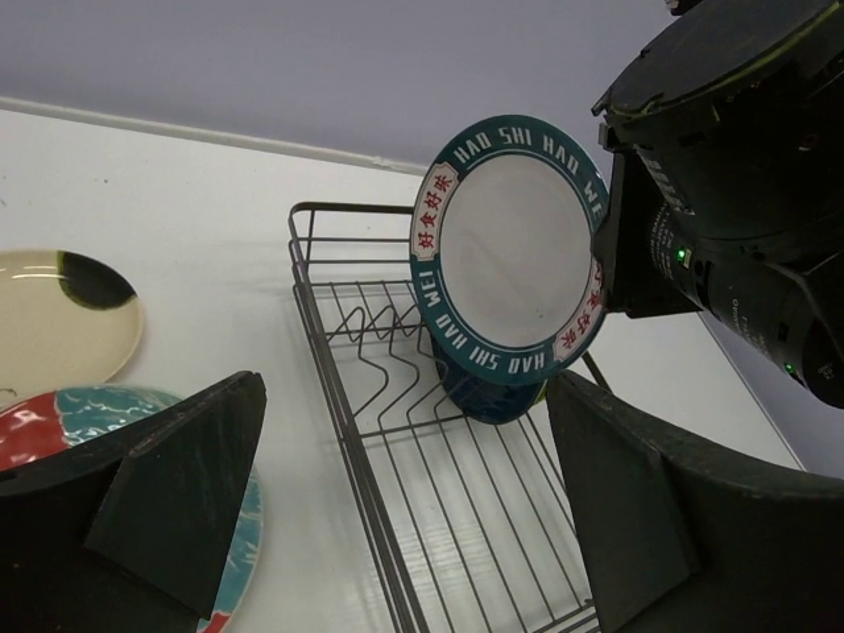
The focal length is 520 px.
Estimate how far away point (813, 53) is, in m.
0.100
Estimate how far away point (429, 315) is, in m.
0.447
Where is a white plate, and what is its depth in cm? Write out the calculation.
Pixel: (511, 203)
Edges: (501, 382), (513, 115)
Apparent size = √((513 − 501)² + (382 − 115)²) = 267 px
Actual size ≈ 19.6 cm
Distance from the camera = focal length × actual size / apparent size = 520 × 19.6 / 267 = 38.2 cm
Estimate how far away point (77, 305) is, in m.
0.427
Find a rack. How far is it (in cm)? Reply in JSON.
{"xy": [462, 500], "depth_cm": 45.8}
